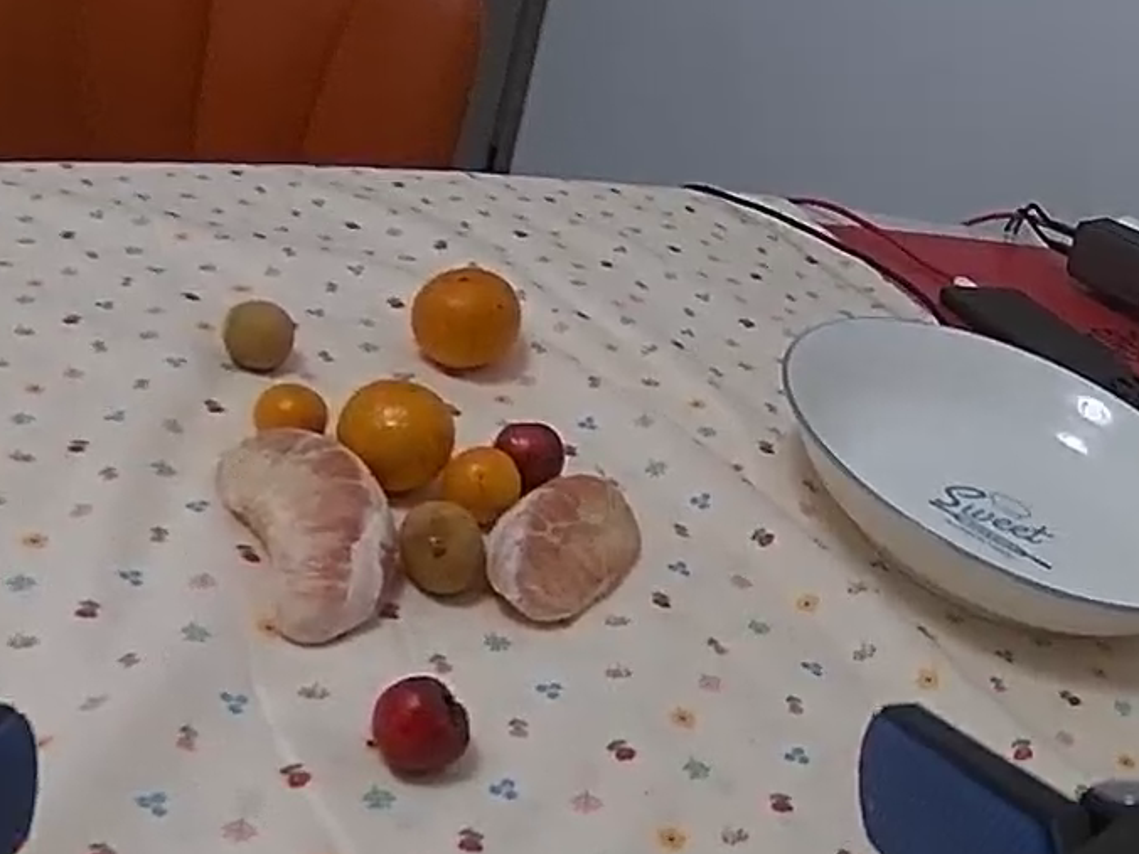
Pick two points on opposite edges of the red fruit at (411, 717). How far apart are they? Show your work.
Real size ≈ 2.6 cm
Edges: (389, 685), (447, 768)
Size in pixels = √((447 - 389)² + (768 - 685)²) = 101 px
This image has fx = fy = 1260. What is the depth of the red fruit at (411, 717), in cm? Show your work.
Depth = focal length · real size / size in pixels = 1260 · 2.6 / 101 = 32.4 cm
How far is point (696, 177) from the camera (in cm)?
176.5
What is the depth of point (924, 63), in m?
1.321
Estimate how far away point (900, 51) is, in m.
1.355
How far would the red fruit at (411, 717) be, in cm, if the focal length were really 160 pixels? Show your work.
Depth = focal length · real size / size in pixels = 160 · 2.6 / 101 = 4.1 cm
